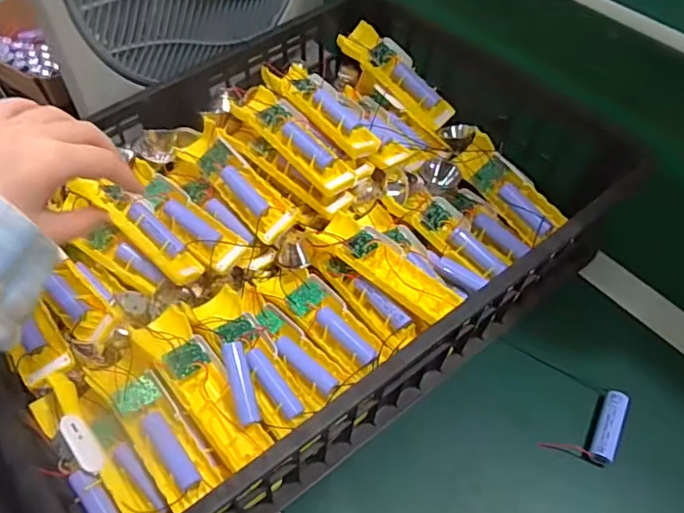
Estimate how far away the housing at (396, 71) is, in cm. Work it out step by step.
Edges: (350, 31), (437, 134)
Real size ≈ 16.0 cm
Size in pixels = √((437 - 350)² + (134 - 31)²) = 135 px
Focal length ≈ 550 px
Depth = focal length · real size / size in pixels = 550 · 16.0 / 135 = 65.2 cm
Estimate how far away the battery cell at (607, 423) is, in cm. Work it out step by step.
Edges: (619, 391), (599, 462)
Real size ≈ 6.4 cm
Size in pixels = √((619 - 599)² + (462 - 391)²) = 74 px
Depth = focal length · real size / size in pixels = 550 · 6.4 / 74 = 47.6 cm
